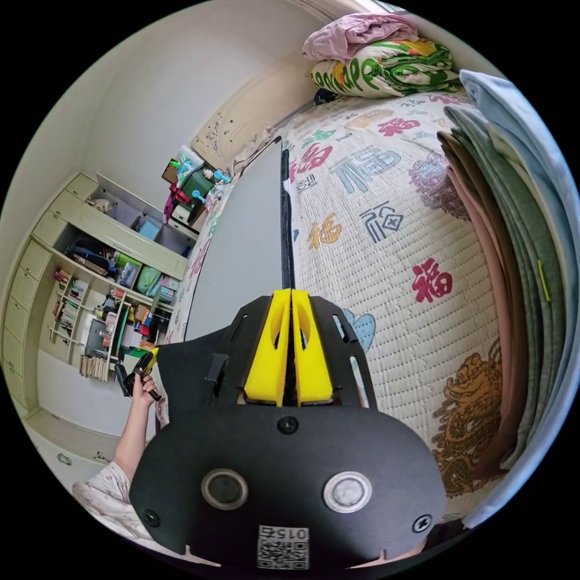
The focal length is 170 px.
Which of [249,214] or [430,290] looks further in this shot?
[249,214]

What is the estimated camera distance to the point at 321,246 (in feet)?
1.209

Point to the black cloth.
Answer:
[181, 362]

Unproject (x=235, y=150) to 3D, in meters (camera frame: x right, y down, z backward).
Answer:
(-0.750, -2.056, -1.853)

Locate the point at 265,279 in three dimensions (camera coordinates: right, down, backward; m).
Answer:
(-0.057, -0.039, -0.424)

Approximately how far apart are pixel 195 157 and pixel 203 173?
32.9 cm

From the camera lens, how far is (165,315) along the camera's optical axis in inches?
104.53

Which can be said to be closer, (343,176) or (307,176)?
(343,176)

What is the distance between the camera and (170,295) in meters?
3.006

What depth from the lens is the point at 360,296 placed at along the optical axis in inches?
10.79

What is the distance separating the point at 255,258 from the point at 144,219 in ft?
13.191

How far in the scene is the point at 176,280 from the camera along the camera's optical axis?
10.270ft

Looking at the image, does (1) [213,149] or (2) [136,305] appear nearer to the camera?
(1) [213,149]

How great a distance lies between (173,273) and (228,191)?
2483mm

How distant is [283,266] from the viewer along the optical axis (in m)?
0.398

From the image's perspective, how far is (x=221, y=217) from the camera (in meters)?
1.079

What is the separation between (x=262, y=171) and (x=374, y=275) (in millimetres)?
1023

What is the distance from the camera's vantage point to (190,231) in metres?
2.647
